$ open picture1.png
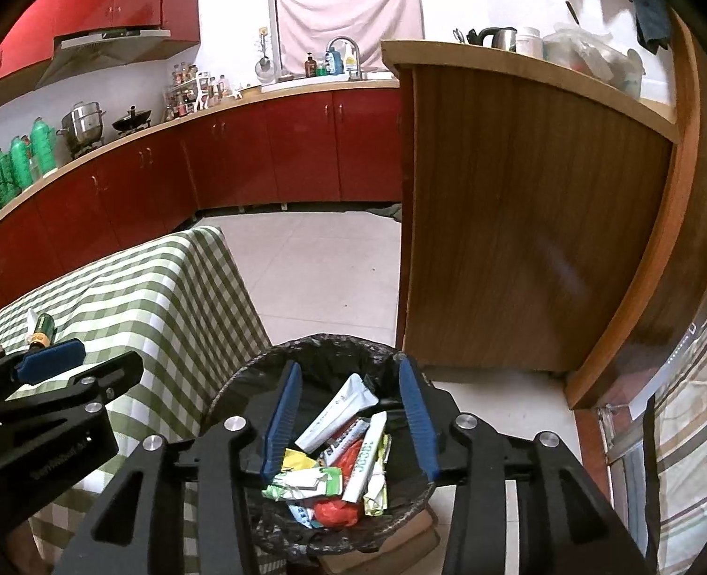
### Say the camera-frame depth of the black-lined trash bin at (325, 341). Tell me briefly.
Approximately 12.2 inches.

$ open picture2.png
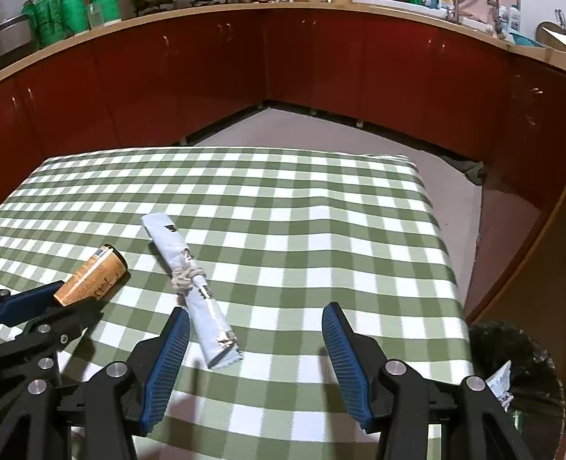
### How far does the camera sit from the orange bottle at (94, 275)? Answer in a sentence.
I'd estimate 5.7 inches.

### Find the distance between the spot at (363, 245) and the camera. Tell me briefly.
Depth: 7.4 inches.

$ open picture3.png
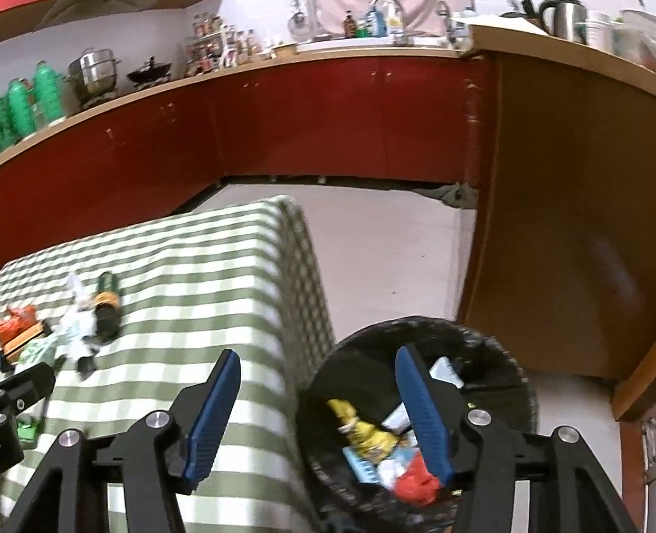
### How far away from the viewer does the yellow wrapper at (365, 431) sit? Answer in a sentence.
It's 11.6 inches away.

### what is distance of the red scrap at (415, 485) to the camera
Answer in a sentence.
Its depth is about 9.7 inches.

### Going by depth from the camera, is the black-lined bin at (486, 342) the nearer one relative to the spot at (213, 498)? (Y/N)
N

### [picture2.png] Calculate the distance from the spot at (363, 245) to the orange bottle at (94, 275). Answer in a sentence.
I get 6.8 inches.

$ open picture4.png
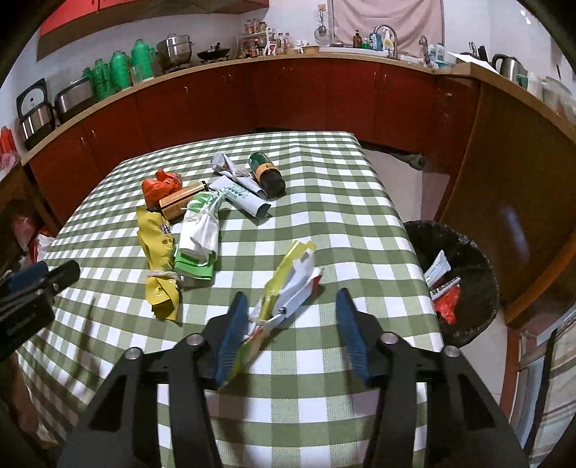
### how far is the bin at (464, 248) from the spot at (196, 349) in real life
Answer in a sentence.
The distance is about 16.8 inches.

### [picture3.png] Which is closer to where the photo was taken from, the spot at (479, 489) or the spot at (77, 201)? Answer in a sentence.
The spot at (479, 489) sits closer.

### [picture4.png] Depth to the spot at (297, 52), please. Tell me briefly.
Roughly 58.4 inches from the viewpoint.

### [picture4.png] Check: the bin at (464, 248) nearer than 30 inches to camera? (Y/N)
Y

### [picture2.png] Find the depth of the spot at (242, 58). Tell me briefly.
Somewhere near 59.2 inches.

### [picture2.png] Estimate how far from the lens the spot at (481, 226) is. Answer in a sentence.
The spot at (481, 226) sits about 38.2 inches away.

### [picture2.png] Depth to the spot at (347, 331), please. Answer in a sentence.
That's 3.9 inches.

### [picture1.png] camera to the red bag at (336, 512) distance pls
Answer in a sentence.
The depth is 7.7 inches.

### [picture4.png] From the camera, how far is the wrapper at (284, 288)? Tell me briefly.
Looks like 4.7 inches.

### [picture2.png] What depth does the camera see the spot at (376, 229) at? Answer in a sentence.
I'd say 8.0 inches.

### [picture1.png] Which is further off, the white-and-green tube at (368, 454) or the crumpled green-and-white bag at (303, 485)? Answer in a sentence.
The white-and-green tube is deeper.

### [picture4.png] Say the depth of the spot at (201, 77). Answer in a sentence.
That's 43.1 inches.

